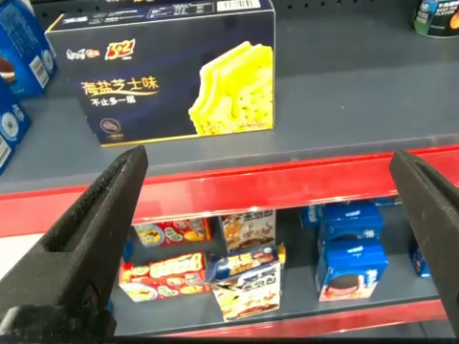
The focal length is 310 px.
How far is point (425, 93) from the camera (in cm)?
29.6
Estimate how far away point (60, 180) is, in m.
0.236
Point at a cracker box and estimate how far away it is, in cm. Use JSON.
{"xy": [168, 63], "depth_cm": 20.3}
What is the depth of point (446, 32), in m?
0.370
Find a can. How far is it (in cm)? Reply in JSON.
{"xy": [442, 14], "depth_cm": 35.7}
